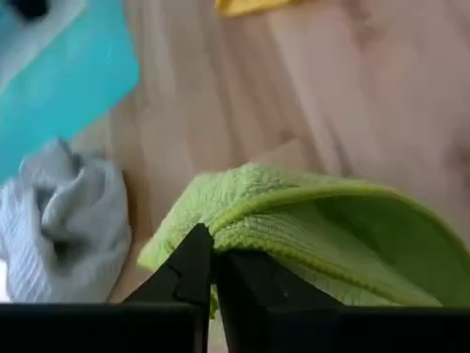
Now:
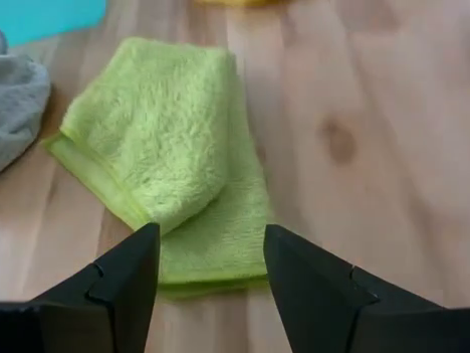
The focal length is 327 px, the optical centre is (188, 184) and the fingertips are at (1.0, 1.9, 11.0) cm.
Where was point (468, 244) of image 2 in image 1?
out of view
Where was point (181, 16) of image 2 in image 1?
[221, 44]
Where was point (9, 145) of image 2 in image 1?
[113, 262]
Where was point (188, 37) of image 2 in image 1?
[237, 76]
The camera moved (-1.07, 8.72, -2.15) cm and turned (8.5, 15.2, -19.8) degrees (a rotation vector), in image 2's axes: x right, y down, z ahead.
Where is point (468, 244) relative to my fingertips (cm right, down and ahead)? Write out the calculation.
Match in image 1: out of view, so can't triangulate
Estimated depth ≈ 16.1 cm
Right of the camera ≈ 14.0 cm
Down from the camera ≈ 3.0 cm
Offset = (right, down, depth) - fingertips = (14.0, 3.0, 16.1) - (1.0, 1.9, 11.0) = (13.0, 1.1, 5.1) cm
If I closed now, would that point be between the fingertips? no
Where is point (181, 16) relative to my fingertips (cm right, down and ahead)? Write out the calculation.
Match in image 1: (221, 44)
Lens distortion: small
With the camera's turn undone = (221, 44) rotated by (-8.5, -15.2, 19.8) degrees = (171, 102)
Shift in y = 102 - 16 = 86 px
Pixels from centre = 102 - 184 = -82 px
Depth = (focal length × move down - pixels from centre × move ahead) / shift = (327 × 8.72 - (-82) × (-2.15)) / 86 = (2851.44 - 176.3) / 86 = 2675.14 / 86 = 31.1 cm
Right of the camera = (x - centre x) × depth / focal length = (181 - 188) × 31.1 / 327 = -0.7 cm
Down from the camera = (y - centre y) × depth / focal length = (16 - 184) × 31.1 / 327 = -16.0 cm
Offset = (right, down, depth) - fingertips = (-0.7, -16.0, 31.1) - (1.0, 1.9, 11.0) = (-1.7, -17.9, 20.1) cm
If I closed now, would that point be between the fingertips? no
